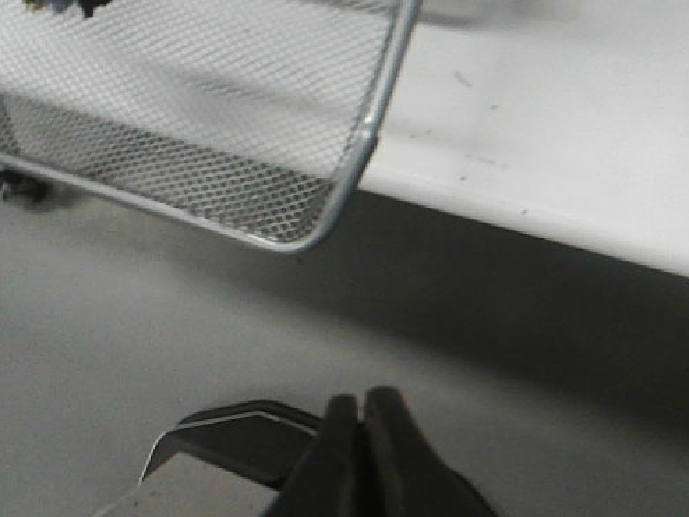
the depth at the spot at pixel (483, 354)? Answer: about 1033 millimeters
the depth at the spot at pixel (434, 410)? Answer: about 1043 millimeters
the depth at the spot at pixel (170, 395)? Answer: about 1181 millimeters
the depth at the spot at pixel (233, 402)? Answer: about 1143 millimeters
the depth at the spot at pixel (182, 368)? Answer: about 1183 millimeters
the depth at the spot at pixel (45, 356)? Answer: about 1266 millimeters
